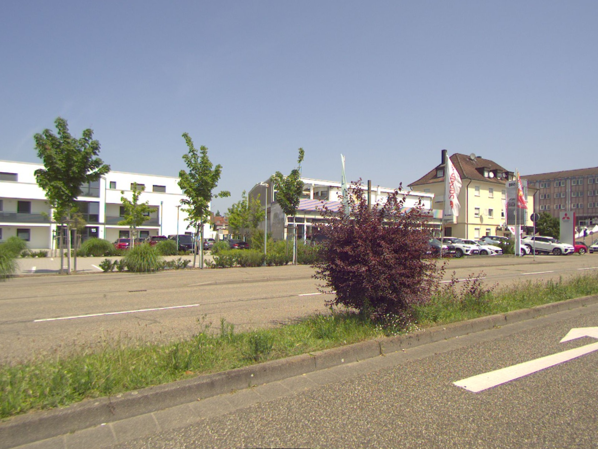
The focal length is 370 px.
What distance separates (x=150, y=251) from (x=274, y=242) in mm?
12542

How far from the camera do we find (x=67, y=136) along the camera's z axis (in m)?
12.6

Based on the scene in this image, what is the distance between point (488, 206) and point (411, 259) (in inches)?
2236

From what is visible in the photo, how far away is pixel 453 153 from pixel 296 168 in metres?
45.3

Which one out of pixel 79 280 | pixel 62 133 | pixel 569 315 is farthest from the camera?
pixel 62 133

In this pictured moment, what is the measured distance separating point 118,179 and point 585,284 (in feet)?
156

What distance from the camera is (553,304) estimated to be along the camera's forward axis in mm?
7484

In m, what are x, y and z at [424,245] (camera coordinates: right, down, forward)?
(1.70, 0.27, 5.10)

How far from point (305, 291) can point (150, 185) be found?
4311 centimetres

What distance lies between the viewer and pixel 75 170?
40.8 feet

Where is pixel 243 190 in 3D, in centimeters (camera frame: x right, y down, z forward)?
(-585, -342, 3832)

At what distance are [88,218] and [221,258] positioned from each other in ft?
109

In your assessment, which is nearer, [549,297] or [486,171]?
[549,297]

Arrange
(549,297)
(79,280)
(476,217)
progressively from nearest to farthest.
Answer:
1. (549,297)
2. (79,280)
3. (476,217)

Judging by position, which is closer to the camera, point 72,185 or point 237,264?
point 72,185

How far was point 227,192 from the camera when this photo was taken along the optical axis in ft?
51.6

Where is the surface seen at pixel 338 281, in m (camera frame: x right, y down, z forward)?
(0.54, 0.77, 5.15)

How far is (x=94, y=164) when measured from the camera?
13238 mm

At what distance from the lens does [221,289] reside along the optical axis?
10312 millimetres

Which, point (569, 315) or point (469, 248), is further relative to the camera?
point (469, 248)

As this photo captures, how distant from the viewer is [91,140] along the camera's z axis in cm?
1255

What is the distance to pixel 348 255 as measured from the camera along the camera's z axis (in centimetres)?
506

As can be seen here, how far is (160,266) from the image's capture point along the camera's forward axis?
1454cm
